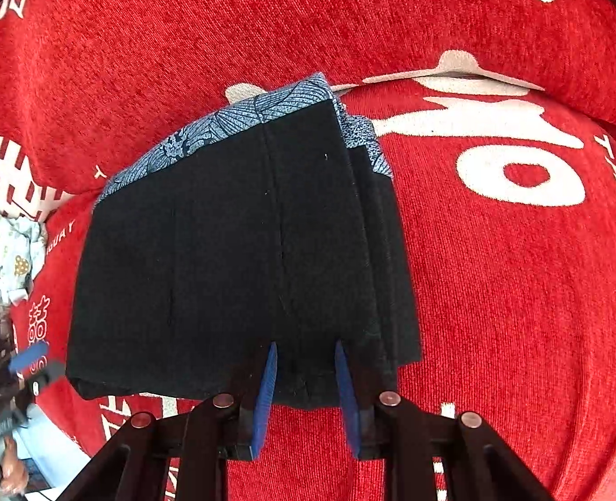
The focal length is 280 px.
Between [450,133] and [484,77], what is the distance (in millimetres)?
108

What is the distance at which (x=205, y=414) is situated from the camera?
63 mm

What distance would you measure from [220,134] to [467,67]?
230mm

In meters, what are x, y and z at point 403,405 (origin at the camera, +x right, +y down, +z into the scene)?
(0.028, 0.045, 0.067)

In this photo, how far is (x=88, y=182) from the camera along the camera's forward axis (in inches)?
13.08

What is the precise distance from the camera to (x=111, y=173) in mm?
310

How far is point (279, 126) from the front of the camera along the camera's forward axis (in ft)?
0.52

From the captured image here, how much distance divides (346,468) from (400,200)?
18.3 cm

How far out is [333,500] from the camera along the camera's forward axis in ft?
0.41

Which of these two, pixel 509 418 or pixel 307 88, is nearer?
pixel 509 418

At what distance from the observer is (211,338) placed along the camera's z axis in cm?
13.0

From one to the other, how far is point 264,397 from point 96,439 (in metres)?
0.38

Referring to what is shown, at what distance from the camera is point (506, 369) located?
121 mm

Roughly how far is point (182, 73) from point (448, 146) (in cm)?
23.5

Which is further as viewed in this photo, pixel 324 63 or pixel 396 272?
pixel 324 63

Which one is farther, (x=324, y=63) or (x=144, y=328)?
(x=324, y=63)

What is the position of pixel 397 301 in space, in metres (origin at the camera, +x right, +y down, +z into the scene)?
(0.044, 0.024, 0.129)

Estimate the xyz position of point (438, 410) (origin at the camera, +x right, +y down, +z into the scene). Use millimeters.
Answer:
(78, 91, 128)

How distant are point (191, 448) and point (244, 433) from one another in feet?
0.05

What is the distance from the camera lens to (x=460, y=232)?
0.16 metres

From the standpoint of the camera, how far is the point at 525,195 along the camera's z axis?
152 mm
